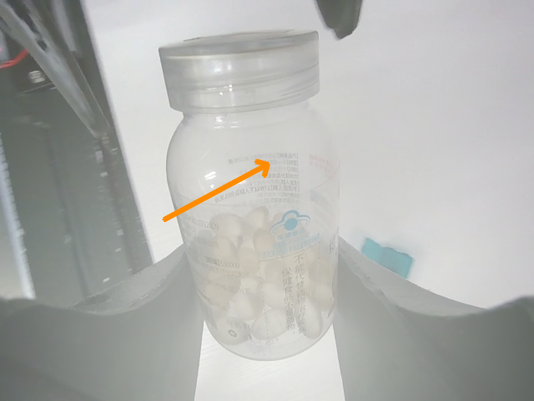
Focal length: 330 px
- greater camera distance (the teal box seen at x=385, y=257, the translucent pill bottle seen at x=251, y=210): The teal box
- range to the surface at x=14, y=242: 39.4 centimetres
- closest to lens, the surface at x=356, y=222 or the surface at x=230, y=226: The surface at x=230, y=226
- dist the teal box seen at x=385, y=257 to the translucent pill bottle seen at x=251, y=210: 33.0 centimetres
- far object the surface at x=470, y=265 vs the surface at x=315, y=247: The surface at x=470, y=265
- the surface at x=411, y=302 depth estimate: 7.1 centimetres
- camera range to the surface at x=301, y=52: 7.6 centimetres
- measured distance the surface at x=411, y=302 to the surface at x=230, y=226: 4.6 centimetres
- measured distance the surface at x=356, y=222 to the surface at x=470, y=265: 14.6 centimetres
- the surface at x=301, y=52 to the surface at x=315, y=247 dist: 5.2 centimetres
